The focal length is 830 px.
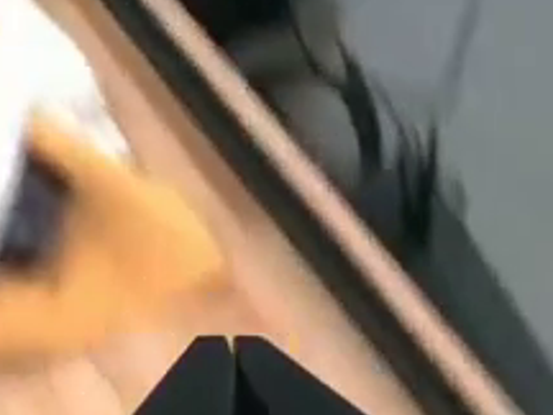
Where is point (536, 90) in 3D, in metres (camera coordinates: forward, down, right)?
(1.604, -0.211, 0.464)

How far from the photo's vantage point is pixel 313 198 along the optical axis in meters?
0.501

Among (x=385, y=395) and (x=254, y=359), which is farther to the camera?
(x=385, y=395)

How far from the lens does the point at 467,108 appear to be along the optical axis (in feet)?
5.164

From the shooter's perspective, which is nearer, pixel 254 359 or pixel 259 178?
pixel 254 359

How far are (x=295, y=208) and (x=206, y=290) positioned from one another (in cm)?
7.2

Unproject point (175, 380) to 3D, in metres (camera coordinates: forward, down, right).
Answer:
(0.090, 0.019, -0.011)

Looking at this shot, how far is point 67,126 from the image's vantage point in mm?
493

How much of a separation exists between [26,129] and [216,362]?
388 millimetres

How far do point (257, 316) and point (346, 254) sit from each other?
62 mm

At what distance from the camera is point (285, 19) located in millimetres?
1425

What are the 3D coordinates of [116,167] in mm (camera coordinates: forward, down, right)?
(470, -23, -92)

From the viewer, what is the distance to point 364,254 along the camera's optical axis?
0.489 m

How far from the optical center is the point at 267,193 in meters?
0.504

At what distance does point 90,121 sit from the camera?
1.664 feet

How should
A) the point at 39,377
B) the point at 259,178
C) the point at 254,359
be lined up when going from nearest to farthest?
the point at 254,359 < the point at 39,377 < the point at 259,178

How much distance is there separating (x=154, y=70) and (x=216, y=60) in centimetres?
4.1

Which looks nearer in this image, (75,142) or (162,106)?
(75,142)

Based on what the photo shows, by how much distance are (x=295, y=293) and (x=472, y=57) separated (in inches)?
48.51

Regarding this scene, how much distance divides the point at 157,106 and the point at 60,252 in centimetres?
12.3

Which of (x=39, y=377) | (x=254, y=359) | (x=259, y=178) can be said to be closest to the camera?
(x=254, y=359)

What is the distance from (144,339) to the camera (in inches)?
18.49

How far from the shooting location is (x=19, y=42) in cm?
51.6
